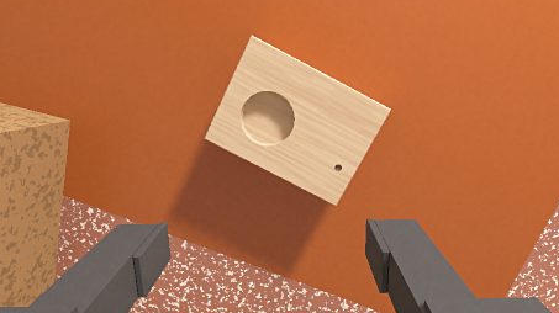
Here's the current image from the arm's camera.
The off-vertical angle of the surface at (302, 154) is 90°.
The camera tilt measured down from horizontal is 77°.
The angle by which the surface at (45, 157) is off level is 90°.
